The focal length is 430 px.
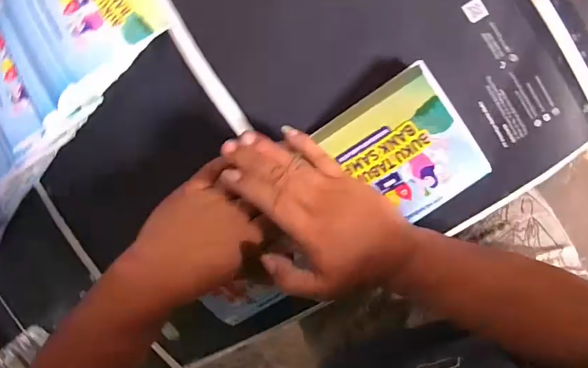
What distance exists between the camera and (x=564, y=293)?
26.2 centimetres

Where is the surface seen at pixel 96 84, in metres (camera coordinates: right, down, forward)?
(-0.201, -0.094, 0.389)

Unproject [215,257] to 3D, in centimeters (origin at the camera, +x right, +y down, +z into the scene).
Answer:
(-6.0, 5.5, 31.8)

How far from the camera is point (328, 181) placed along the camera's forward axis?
0.328m

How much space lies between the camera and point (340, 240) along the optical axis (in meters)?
0.315

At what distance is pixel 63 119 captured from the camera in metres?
0.393

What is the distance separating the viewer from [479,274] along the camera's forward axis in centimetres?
30.7

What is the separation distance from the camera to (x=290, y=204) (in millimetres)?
308

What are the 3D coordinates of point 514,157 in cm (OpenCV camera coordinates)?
(19.2, -2.2, 33.9)

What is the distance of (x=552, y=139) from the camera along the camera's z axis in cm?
32.3

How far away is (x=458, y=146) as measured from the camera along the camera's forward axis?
322 mm

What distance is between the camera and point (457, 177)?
0.333 meters
